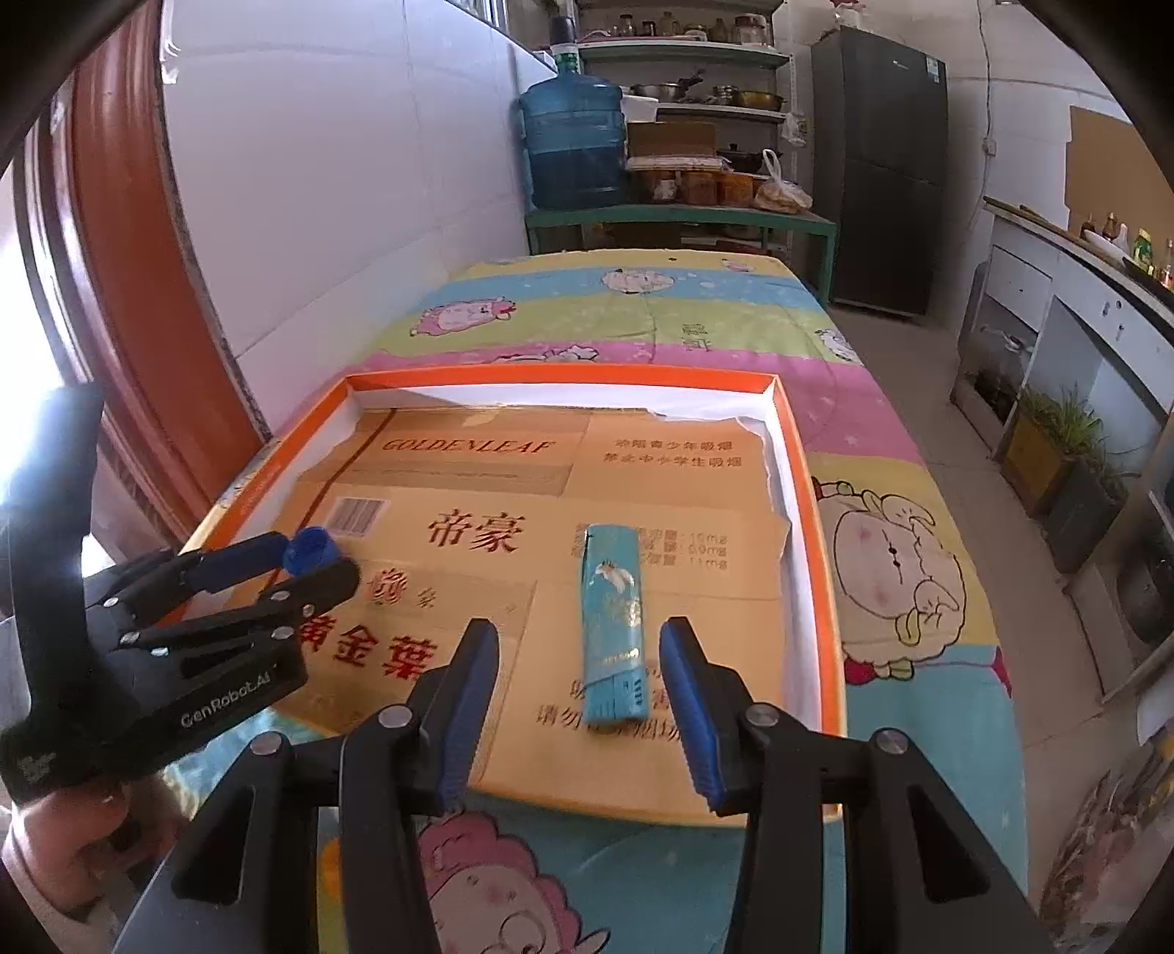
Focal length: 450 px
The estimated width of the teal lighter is 0.022 m.
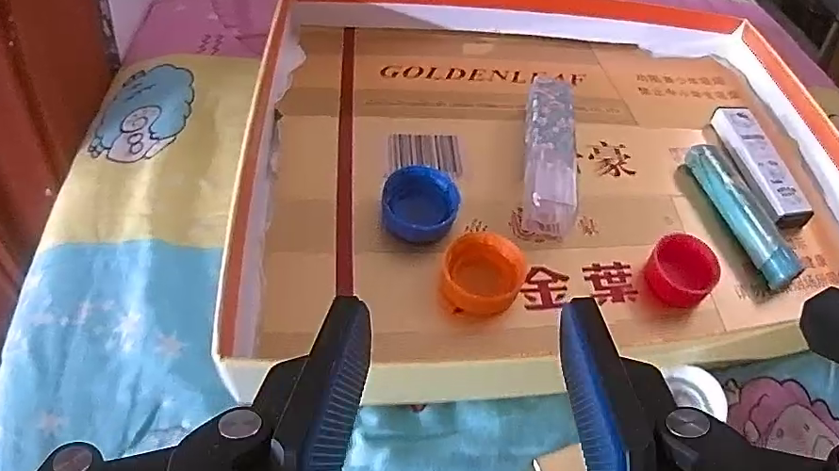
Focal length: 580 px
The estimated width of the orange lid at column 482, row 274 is 0.031 m.
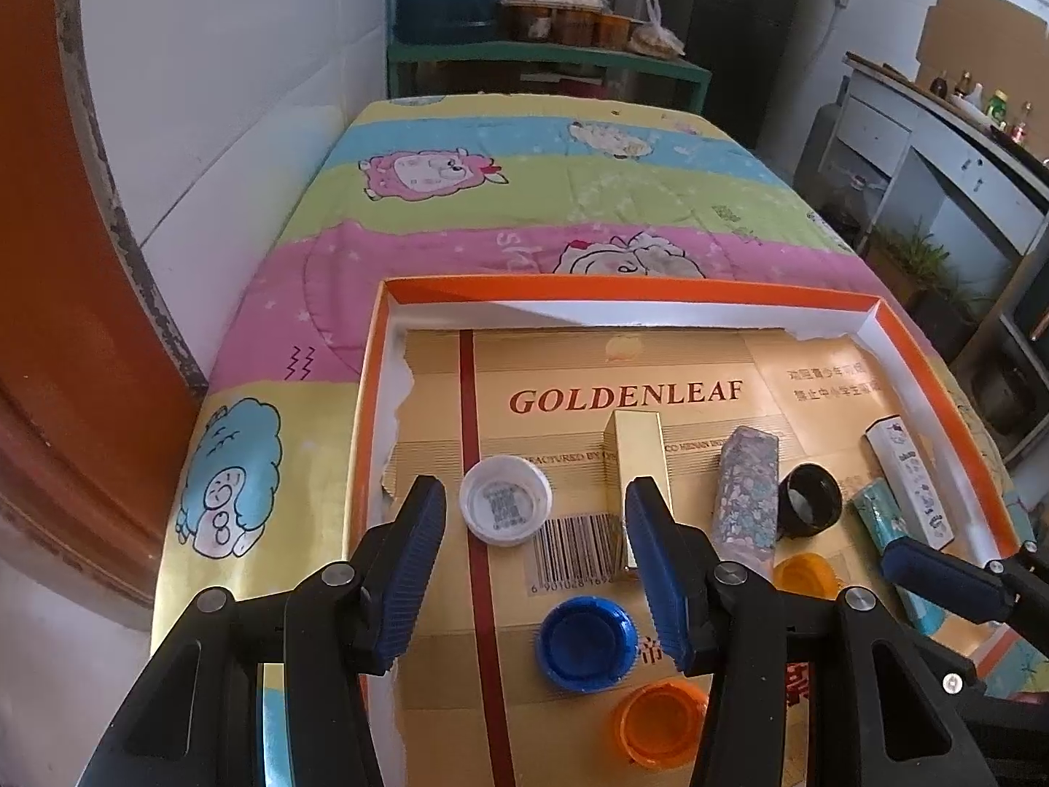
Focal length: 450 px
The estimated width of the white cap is 0.031 m.
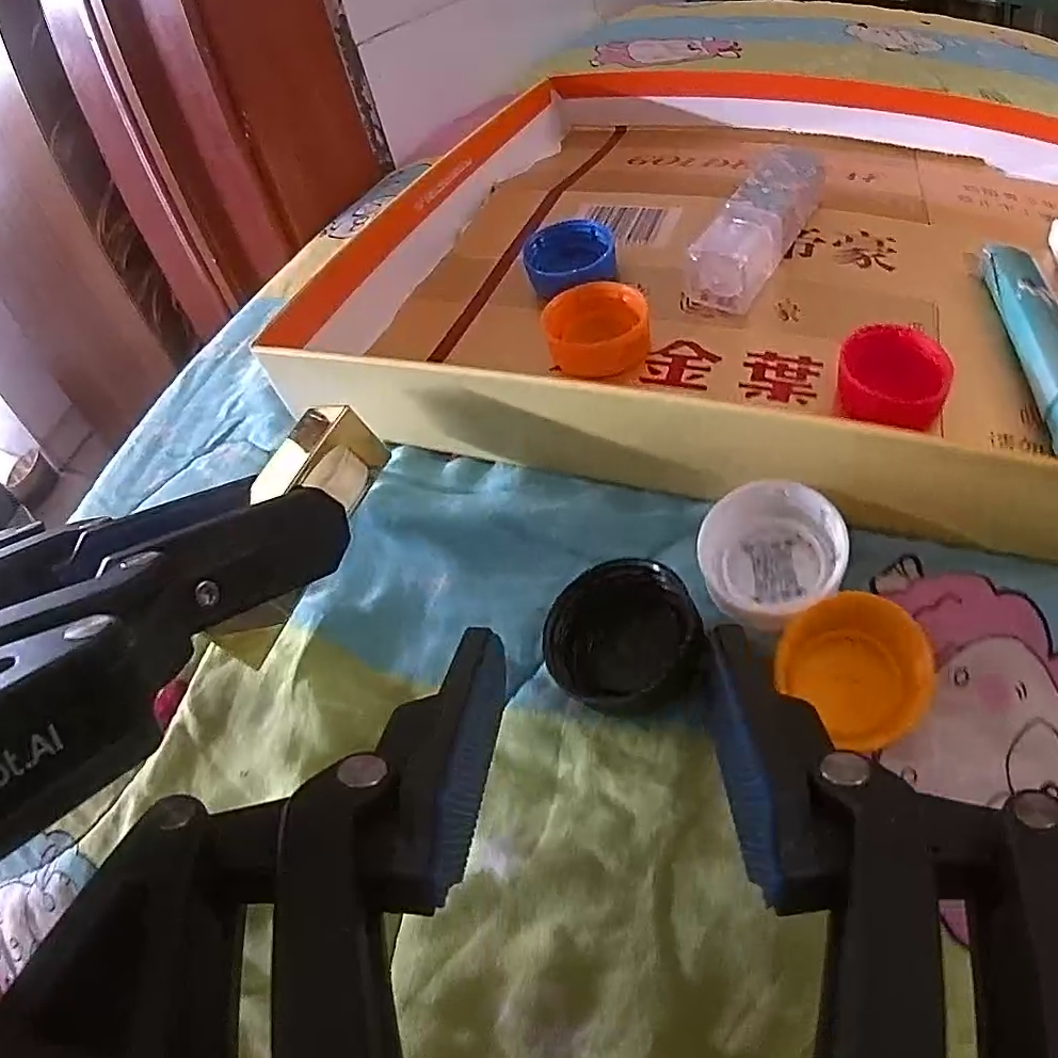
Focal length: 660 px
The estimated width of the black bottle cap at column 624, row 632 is 0.030 m.
